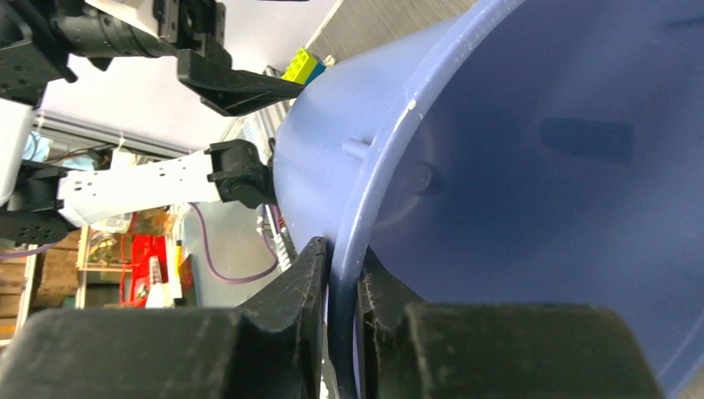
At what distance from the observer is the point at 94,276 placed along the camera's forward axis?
3254 mm

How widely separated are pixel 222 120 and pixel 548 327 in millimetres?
872

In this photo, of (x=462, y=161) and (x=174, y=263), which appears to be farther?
(x=174, y=263)

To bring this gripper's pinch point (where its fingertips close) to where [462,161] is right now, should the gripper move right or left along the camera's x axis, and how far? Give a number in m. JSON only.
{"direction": "right", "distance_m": 0.074}

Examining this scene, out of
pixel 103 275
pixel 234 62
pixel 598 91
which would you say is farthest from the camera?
pixel 103 275

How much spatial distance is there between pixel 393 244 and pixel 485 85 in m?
0.103

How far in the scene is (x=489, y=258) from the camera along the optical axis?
21.4 cm

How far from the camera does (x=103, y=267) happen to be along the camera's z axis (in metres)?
3.246

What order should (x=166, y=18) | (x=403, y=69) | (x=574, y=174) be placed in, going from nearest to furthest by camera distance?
(x=403, y=69) → (x=574, y=174) → (x=166, y=18)

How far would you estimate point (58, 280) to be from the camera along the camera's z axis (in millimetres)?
3126

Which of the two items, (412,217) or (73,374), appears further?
(412,217)

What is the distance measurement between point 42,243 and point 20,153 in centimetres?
14.8

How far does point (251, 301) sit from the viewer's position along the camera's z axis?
8.3 centimetres

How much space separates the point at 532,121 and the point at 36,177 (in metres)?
0.567

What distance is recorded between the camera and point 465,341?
0.106 feet

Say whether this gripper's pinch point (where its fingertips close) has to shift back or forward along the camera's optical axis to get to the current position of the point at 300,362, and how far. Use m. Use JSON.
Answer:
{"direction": "back", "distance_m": 0.086}

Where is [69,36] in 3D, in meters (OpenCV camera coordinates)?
(-0.230, -0.138, 0.293)

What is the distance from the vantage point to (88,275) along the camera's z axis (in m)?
3.227

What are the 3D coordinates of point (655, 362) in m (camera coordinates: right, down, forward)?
(0.149, 0.077, 0.172)

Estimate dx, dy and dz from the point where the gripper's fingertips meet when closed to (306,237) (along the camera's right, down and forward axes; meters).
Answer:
(-0.014, -0.004, 0.004)

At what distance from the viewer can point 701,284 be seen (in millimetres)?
170

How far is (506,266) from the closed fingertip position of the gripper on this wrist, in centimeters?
11.6

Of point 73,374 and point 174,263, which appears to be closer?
point 73,374

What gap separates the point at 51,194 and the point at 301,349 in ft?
1.766

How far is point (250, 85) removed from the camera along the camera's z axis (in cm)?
29.9

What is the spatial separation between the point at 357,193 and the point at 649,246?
0.578ft

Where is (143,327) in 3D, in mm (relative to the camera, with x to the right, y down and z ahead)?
(-19, 11, 33)
